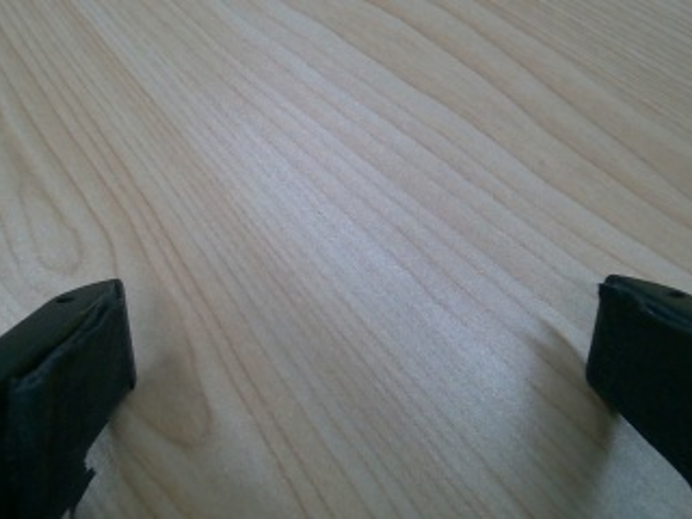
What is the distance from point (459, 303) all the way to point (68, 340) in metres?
0.08

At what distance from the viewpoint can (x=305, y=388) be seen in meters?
0.09

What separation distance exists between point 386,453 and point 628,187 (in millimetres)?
90

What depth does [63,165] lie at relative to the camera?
0.379ft

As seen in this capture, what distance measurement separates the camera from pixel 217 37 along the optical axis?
140 mm

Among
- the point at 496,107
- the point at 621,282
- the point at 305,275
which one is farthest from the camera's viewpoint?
the point at 496,107

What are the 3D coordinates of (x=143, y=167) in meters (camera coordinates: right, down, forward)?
(-0.051, -0.023, 0.116)

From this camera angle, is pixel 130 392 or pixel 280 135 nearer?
pixel 130 392

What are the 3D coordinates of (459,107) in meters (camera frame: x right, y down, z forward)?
(0.031, -0.042, 0.131)

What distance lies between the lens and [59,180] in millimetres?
113

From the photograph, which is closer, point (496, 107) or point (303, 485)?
point (303, 485)

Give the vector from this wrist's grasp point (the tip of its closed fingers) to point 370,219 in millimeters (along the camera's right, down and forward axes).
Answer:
(4, -16, 1)

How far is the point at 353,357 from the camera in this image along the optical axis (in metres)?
0.10

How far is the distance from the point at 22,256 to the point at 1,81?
0.06 metres

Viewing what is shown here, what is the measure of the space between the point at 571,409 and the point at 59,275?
11.2 centimetres

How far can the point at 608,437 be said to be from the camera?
0.09 m

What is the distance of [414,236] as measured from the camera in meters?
0.11

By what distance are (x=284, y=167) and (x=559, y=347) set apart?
0.07 m

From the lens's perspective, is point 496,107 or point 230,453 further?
point 496,107

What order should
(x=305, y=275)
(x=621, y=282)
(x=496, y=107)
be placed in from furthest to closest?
(x=496, y=107) > (x=305, y=275) > (x=621, y=282)

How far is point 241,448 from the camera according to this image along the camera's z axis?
0.09 m

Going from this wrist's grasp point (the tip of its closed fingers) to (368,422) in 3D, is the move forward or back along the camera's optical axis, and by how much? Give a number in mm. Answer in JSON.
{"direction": "back", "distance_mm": 21}

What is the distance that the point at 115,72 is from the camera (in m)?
0.13

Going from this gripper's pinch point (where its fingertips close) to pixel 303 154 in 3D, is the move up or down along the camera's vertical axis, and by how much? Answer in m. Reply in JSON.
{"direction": "up", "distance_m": 0.034}

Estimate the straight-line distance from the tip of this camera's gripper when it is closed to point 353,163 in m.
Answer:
0.03

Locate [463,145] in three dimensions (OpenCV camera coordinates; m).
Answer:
(0.031, -0.030, 0.125)

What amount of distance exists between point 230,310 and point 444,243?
0.168 feet
